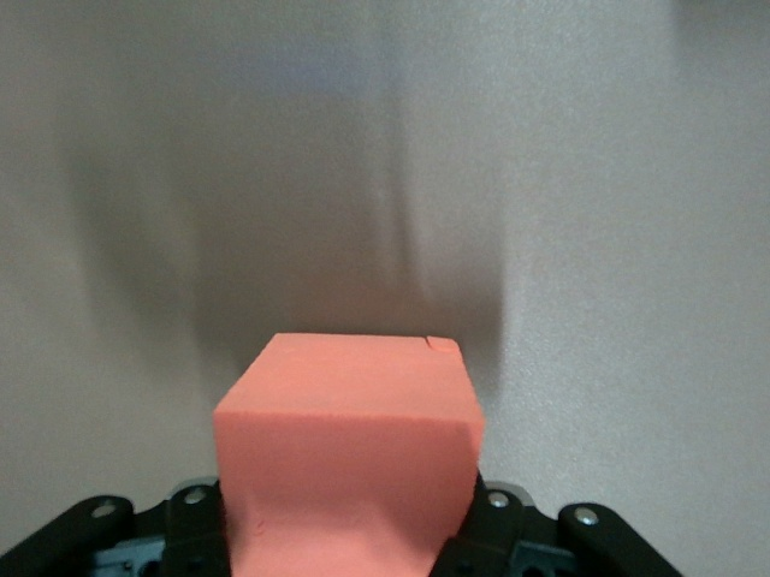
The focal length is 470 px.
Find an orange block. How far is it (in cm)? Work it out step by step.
Pixel: (349, 435)
Edge pixels: (218, 455), (478, 455)
Apparent size = 478 - 218 = 260 px
Actual size ~ 6.0 cm
Depth = focal length * actual size / apparent size = 470 * 6.0 / 260 = 10.8 cm
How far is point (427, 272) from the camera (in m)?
0.156
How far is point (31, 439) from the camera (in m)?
0.181
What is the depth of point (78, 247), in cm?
16.3
